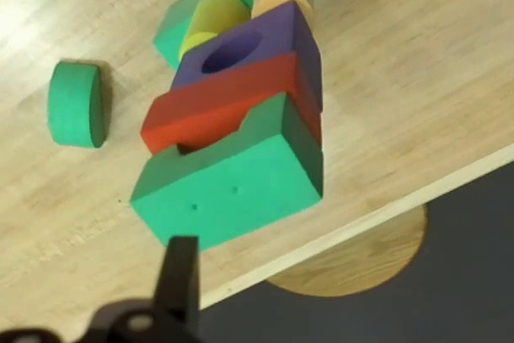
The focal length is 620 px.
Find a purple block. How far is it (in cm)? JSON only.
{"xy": [269, 36], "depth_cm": 32.9}
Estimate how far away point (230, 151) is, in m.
0.25
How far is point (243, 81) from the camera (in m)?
0.29
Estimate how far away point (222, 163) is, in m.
0.25
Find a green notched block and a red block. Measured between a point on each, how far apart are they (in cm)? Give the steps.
Green notched block: pixel (216, 191), depth ≈ 25.7 cm
Red block: pixel (193, 115), depth ≈ 28.1 cm
Offset across the image ≈ 3.7 cm
Depth offset = 28.1 - 25.7 = 2.4 cm
Total distance = sqrt(offset across the image^2 + depth offset^2) = sqrt(3.7^2 + 2.4^2) = 4.4 cm
